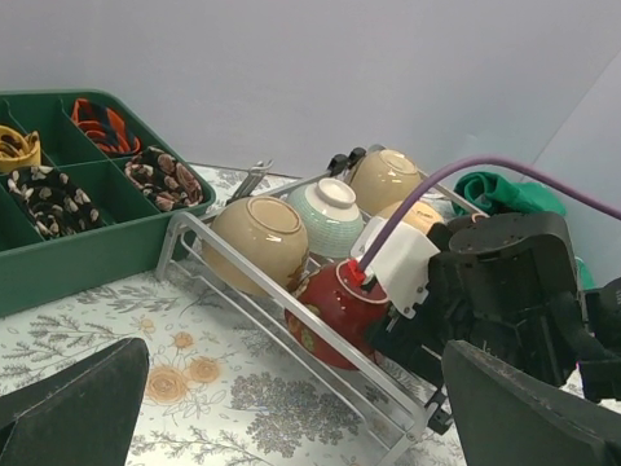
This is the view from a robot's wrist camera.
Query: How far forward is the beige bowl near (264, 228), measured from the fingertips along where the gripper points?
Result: The beige bowl near (264, 228) is 11.1 in ahead.
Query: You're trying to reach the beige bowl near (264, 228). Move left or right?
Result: I'm going with left.
